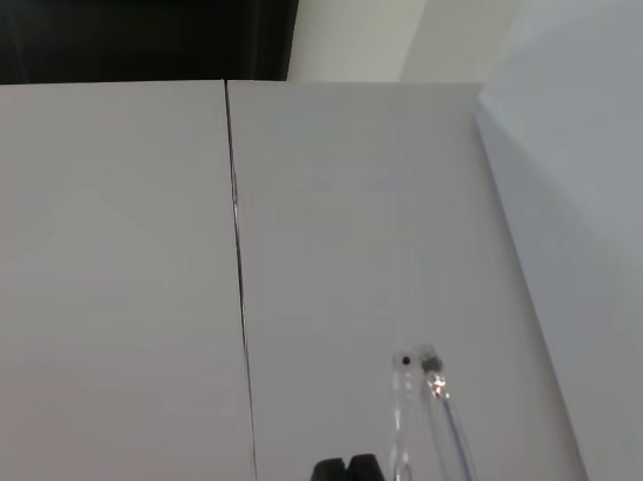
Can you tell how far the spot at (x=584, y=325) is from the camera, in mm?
717
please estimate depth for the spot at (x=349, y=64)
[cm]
195.6
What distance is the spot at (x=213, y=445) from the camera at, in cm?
66.4
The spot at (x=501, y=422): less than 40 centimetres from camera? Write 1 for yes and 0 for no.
0
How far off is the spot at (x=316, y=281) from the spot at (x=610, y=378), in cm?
30.3
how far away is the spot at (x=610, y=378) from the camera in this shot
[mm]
682
